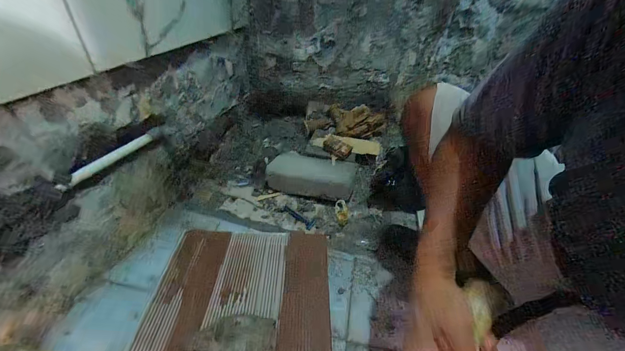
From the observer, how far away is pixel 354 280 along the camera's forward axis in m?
0.682

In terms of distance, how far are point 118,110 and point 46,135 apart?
0.151 metres

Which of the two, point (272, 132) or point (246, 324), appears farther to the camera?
point (272, 132)

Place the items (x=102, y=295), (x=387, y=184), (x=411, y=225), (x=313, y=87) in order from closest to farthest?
(x=102, y=295) → (x=411, y=225) → (x=387, y=184) → (x=313, y=87)

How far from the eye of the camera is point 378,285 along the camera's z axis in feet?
2.217

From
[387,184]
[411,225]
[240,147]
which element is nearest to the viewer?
[411,225]

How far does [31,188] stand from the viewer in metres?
0.487

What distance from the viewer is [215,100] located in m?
0.984

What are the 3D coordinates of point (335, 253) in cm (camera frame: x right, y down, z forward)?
(6.2, 21.1, 73.1)

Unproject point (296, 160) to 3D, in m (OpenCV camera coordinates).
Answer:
(-0.062, -0.057, 1.049)

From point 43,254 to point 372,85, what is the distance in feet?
4.050

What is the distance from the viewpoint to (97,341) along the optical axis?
0.548m

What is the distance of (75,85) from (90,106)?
49 millimetres

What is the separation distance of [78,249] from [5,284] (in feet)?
0.380

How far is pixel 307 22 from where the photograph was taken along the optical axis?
3.431 feet

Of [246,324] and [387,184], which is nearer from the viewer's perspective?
[246,324]

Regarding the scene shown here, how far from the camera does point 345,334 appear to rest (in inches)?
22.58

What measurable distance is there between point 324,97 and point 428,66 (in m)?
0.493

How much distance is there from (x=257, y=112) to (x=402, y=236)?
30.44 inches

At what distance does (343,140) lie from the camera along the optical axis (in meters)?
1.072

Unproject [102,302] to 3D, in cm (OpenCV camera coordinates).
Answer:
(-46.4, 28.2, 59.9)

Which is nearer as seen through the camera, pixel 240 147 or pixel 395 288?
pixel 395 288

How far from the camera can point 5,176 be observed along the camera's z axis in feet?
1.484
